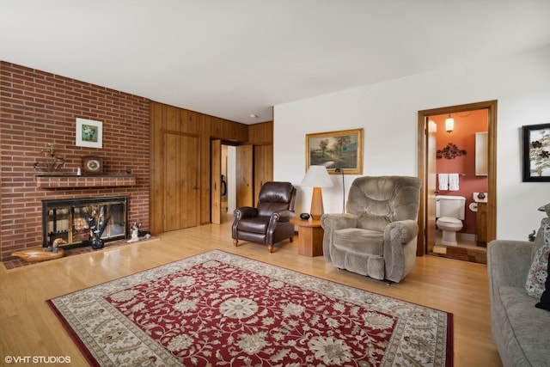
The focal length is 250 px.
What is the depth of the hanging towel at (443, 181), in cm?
457.8
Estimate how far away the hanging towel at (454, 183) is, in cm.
448.8
